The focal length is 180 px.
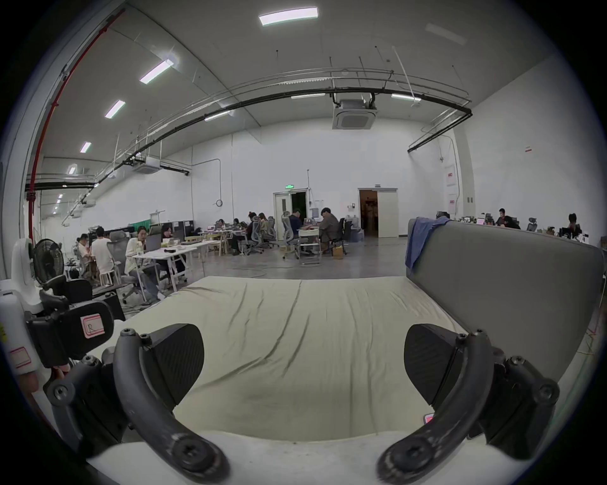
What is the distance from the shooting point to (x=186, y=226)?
7.599 m

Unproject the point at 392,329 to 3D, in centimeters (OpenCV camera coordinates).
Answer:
(43.9, 42.8, 75.3)

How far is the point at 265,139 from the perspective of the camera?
7075 mm

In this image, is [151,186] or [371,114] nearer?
[371,114]

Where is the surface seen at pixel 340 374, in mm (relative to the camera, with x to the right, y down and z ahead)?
(133, 480, 532)

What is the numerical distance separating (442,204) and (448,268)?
8.045 meters

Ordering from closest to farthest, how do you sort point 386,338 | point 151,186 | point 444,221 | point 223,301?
point 386,338 < point 444,221 < point 223,301 < point 151,186

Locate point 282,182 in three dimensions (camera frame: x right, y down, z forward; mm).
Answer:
(-901, -2552, 7302)

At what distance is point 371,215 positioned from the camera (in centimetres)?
727.8

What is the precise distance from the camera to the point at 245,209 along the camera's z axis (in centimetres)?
769.2

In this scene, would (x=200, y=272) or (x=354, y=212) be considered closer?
(x=200, y=272)

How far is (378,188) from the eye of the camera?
680.5 centimetres

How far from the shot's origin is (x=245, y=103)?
120.08 inches

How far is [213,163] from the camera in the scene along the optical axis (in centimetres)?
754.8

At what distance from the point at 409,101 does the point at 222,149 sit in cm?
837.6

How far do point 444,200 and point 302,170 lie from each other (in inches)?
257.74

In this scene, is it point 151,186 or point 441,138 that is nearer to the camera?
point 441,138

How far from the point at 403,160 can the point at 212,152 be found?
29.101 feet

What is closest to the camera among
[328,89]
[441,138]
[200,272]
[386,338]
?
[386,338]

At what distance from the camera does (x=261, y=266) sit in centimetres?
398.5

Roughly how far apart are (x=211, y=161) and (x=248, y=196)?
280.3cm

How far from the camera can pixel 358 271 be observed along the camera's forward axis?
128.04 inches

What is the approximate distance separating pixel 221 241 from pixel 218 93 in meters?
4.536
